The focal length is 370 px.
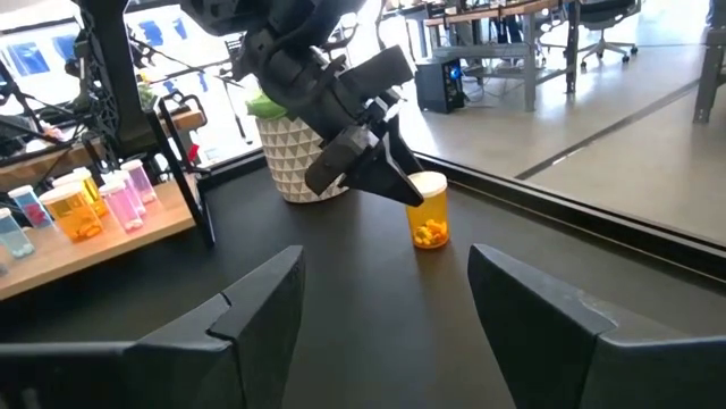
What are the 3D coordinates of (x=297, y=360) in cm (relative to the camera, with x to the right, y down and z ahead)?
(-4.8, 12.1, 28.2)

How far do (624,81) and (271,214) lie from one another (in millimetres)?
3588

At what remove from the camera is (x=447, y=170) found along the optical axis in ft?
1.61

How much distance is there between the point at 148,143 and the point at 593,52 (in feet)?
13.40

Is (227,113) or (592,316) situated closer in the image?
(592,316)

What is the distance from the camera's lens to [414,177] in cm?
37.0

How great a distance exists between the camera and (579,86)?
10.410 feet

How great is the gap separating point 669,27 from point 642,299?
4.68 m

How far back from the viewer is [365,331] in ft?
0.96

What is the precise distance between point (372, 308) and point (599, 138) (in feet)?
8.13

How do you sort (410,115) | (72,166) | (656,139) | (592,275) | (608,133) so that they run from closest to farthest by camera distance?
(592,275) → (72,166) → (656,139) → (608,133) → (410,115)

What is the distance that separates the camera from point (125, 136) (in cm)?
56.3

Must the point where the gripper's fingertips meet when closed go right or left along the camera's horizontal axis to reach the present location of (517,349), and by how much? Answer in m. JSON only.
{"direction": "right", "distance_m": 0.024}

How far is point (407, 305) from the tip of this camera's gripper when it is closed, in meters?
0.21

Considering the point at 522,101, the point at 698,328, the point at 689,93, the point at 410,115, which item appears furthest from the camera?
the point at 410,115

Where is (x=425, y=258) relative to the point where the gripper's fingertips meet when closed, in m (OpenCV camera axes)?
(0.053, 0.036, 0.251)

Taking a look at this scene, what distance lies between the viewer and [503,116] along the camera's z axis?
2.96 m

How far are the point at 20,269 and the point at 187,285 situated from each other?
0.689 feet

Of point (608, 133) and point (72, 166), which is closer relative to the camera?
point (72, 166)

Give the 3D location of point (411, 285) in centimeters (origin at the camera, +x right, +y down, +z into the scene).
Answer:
(4.5, 7.4, 32.9)

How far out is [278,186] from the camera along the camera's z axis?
53.9 centimetres

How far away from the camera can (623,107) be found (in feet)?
8.49

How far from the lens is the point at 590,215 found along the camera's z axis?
33.4 centimetres

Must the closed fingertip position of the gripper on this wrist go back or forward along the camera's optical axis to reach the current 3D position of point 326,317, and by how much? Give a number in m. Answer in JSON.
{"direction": "forward", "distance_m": 0.208}

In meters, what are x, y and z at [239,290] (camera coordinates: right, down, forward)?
(-0.025, 0.018, 0.077)

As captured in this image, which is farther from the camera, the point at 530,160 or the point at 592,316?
the point at 530,160

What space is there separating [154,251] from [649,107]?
3.09 meters
